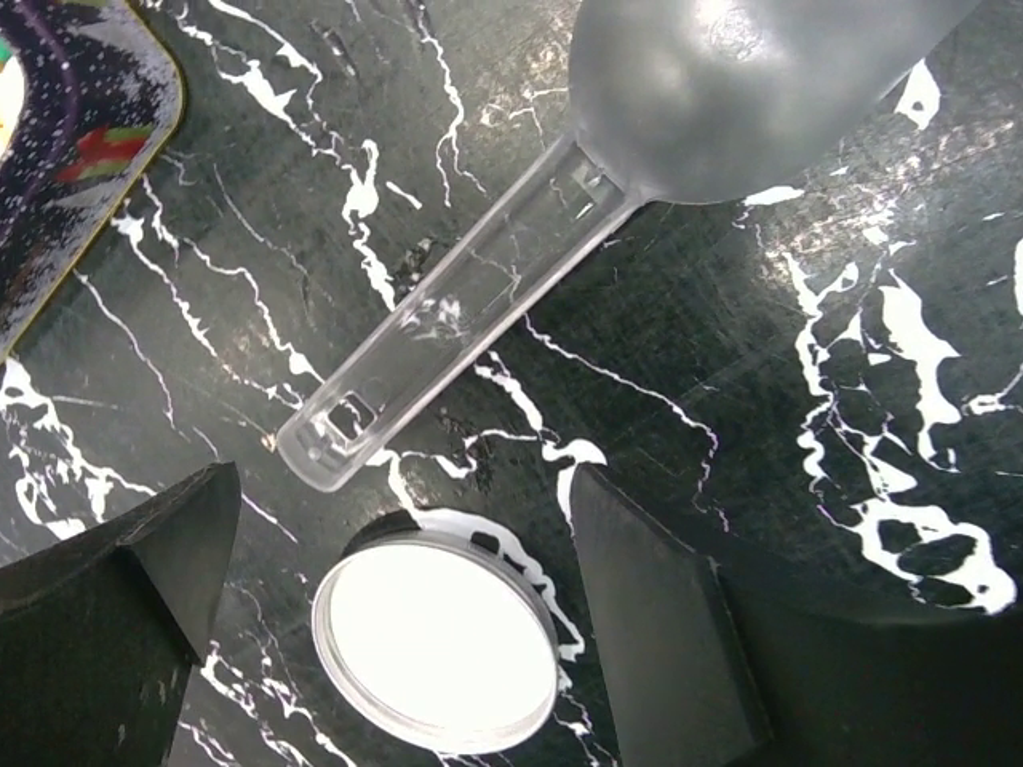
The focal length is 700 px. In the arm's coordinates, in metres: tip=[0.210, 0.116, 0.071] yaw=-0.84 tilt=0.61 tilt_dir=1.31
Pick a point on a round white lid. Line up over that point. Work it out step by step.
Round white lid: at (435, 639)
Spot straight below the gripper: (479, 384)
Error right in the picture ~ -0.011 m
Error up in the picture ~ -0.093 m
Picture right, in the arm's axes = (cos(yaw), sin(yaw)) = (cos(-0.84), sin(-0.84)) = (0.667, -0.745)
Picture up, in the arm's axes = (-sin(yaw), cos(yaw)) = (0.745, 0.667)
Move = error right * picture right + error up * picture up = -0.011 * (0.667, -0.745) + (-0.093) * (0.745, 0.667) = (-0.077, -0.054) m
New position = tip + move = (0.210, 0.116) + (-0.077, -0.054) = (0.133, 0.062) m
Length of the move = sqrt((-0.077)**2 + (-0.054)**2) = 0.094 m
Already lined up (within 0.02 m)? 0.094 >= 0.02, so no
